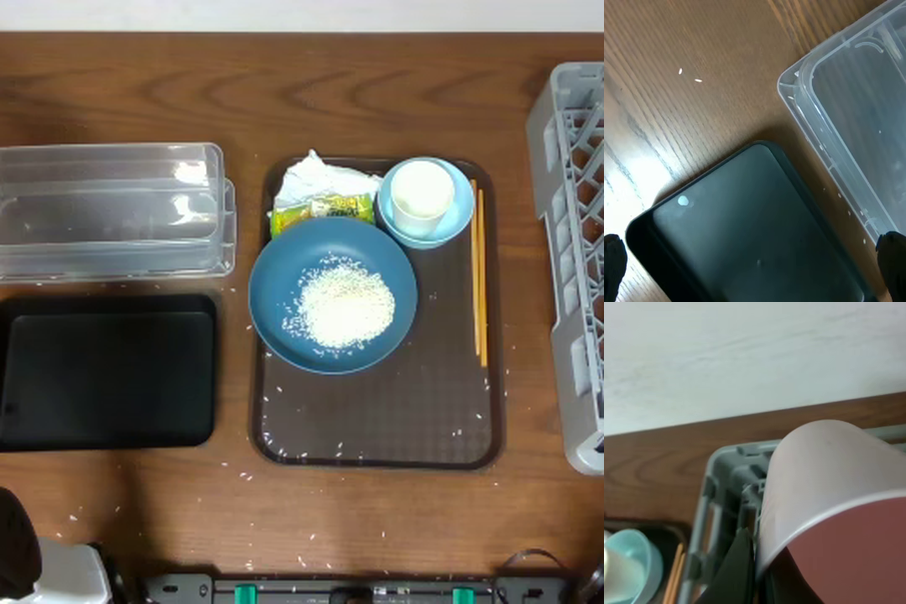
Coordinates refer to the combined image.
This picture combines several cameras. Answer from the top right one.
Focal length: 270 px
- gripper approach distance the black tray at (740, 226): 18.2 cm
